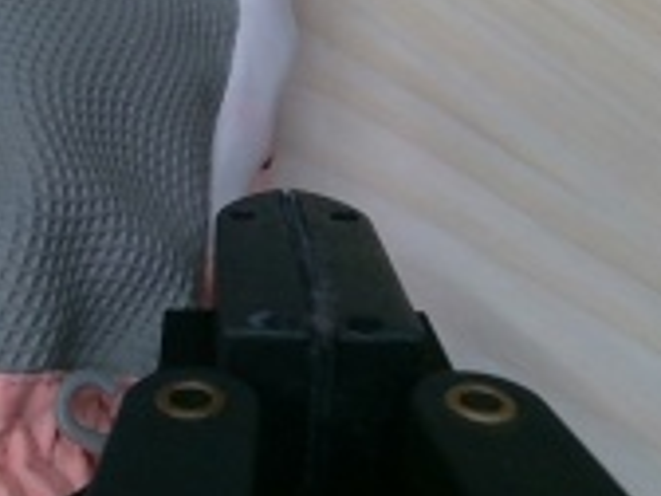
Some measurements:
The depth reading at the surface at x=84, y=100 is 4.7 inches.
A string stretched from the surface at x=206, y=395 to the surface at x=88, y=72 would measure 2.7 inches.
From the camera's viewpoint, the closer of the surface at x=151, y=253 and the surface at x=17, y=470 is the surface at x=17, y=470.
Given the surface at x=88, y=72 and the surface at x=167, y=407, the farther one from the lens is the surface at x=88, y=72.
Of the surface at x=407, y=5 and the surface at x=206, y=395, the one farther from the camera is the surface at x=407, y=5.
